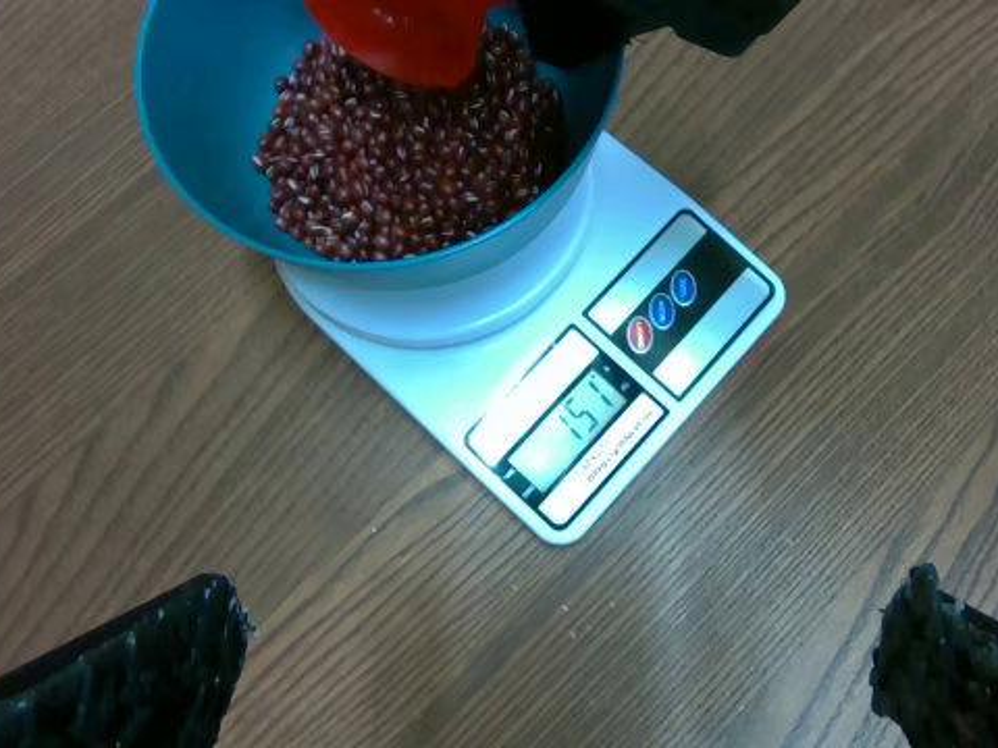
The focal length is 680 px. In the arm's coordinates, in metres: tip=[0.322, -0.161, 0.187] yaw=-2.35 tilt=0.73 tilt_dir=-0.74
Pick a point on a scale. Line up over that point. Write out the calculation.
Scale: at (554, 360)
Where the gripper would land: (584, 581)
Offset right in the picture ≈ -0.014 m
Offset up in the picture ≈ 0.089 m
Picture right, in the arm's axes = (cos(yaw), sin(yaw)) = (cos(-2.35), sin(-2.35)) = (-0.703, -0.711)
Picture up, in the arm's axes = (-sin(yaw), cos(yaw)) = (0.711, -0.703)
Move = offset right × picture right + offset up × picture up = -0.014 × (-0.703, -0.711) + 0.089 × (0.711, -0.703) = (0.073, -0.053) m
Target = tip + move = (0.322, -0.161) + (0.073, -0.053) = (0.395, -0.214) m
Distance to move = √(0.073² + (-0.053)²) = 0.090 m
Lined up before moving (within 0.02 m)? 0.090 ≥ 0.02, so no
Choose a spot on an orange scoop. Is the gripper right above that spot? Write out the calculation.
Orange scoop: at (410, 38)
Where the gripper would land: (584, 581)
Offset right in the picture ≈ -0.063 m
Offset up in the picture ≈ 0.189 m
Picture right, in the arm's axes = (cos(yaw), sin(yaw)) = (cos(-2.35), sin(-2.35)) = (-0.703, -0.711)
Picture up, in the arm's axes = (-sin(yaw), cos(yaw)) = (0.711, -0.703)
Move = offset right × picture right + offset up × picture up = -0.063 × (-0.703, -0.711) + 0.189 × (0.711, -0.703) = (0.179, -0.088) m
Target = tip + move = (0.322, -0.161) + (0.179, -0.088) = (0.501, -0.249) m
Distance to move = √(0.179² + (-0.088)²) = 0.199 m
Lined up (within 0.02 m)? 0.199 ≥ 0.02, so no
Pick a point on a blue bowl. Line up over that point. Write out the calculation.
Blue bowl: at (221, 44)
Where the gripper would land: (584, 581)
Offset right in the picture ≈ -0.142 m
Offset up in the picture ≈ 0.199 m
Picture right, in the arm's axes = (cos(yaw), sin(yaw)) = (cos(-2.35), sin(-2.35)) = (-0.703, -0.711)
Picture up, in the arm's axes = (-sin(yaw), cos(yaw)) = (0.711, -0.703)
Move = offset right × picture right + offset up × picture up = -0.142 × (-0.703, -0.711) + 0.199 × (0.711, -0.703) = (0.241, -0.039) m
Target = tip + move = (0.322, -0.161) + (0.241, -0.039) = (0.563, -0.200) m
Distance to move = √(0.241² + (-0.039)²) = 0.244 m
Lined up before moving (within 0.02 m)? 0.244 ≥ 0.02, so no
